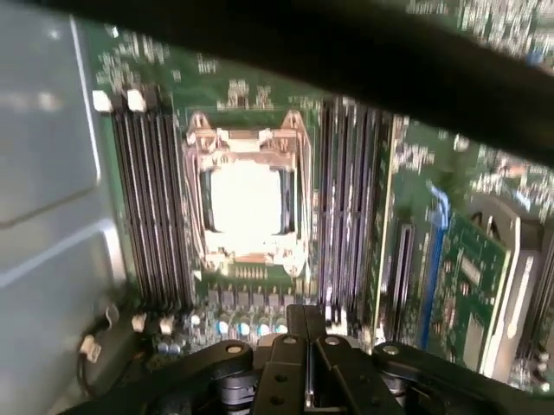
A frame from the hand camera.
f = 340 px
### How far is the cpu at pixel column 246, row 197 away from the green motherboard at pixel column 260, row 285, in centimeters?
6.5 centimeters or so.

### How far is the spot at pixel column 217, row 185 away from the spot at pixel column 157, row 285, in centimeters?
9.1 centimeters or so.

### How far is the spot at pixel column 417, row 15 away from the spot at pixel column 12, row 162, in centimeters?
20.6 centimeters or so.

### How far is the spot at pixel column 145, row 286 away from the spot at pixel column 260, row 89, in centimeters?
15.4 centimeters or so.

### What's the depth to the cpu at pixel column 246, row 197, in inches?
About 8.0 inches from the camera.

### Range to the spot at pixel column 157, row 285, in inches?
I'd say 9.4 inches.

